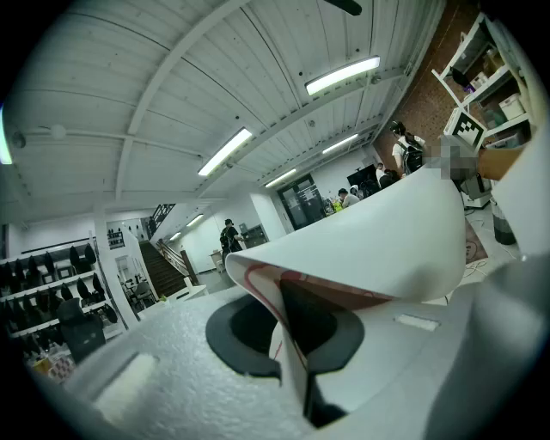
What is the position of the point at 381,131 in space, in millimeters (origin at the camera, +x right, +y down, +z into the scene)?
(3696, -2990, 3341)

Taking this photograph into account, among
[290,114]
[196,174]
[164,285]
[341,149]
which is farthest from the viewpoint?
[341,149]

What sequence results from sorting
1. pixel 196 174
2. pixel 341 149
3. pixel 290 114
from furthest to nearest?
pixel 341 149 → pixel 196 174 → pixel 290 114

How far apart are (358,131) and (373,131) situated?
119.3 cm

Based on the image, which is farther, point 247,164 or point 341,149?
point 341,149

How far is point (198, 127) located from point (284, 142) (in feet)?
6.647

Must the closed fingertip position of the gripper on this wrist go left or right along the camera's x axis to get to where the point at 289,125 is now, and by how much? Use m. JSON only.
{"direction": "right", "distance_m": 0.233}

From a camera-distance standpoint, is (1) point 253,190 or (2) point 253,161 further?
(1) point 253,190

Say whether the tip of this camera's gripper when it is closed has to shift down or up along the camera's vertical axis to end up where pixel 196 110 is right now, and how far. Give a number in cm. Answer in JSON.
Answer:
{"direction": "up", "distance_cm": 145.9}

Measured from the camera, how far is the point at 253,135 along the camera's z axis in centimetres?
230.0

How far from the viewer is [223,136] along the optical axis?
197.9 cm

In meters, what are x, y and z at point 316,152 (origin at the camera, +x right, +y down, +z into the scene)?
(1.287, -2.043, 3.799)

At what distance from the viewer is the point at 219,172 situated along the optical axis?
2.862 meters

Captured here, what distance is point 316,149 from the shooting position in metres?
3.775

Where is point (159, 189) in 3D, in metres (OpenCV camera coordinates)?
(-2.673, -0.621, 2.352)

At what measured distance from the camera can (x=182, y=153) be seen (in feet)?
6.073

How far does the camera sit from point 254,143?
2.422 m

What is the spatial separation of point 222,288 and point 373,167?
6617 millimetres

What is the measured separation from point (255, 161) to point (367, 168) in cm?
429.4

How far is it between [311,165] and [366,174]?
7.344 ft

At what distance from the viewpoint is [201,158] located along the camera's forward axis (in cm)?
224.1

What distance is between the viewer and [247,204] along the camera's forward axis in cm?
412.9

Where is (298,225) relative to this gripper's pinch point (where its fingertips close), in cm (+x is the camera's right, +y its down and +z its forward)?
(86.4, 29.9, 489.0)

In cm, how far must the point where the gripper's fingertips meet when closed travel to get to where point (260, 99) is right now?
231.0

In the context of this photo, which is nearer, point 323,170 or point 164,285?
point 164,285

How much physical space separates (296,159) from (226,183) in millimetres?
2395

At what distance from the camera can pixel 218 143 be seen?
82.02 inches
